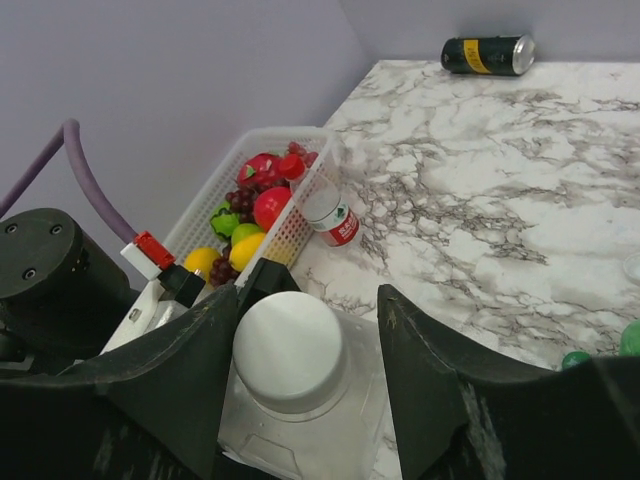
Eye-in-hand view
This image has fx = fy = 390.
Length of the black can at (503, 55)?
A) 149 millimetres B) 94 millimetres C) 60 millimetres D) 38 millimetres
A
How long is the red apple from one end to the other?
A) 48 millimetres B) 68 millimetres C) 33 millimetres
B
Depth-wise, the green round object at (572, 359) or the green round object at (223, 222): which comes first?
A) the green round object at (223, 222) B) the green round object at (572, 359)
B
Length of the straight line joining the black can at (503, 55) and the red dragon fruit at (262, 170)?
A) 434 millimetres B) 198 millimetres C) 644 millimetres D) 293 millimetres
A
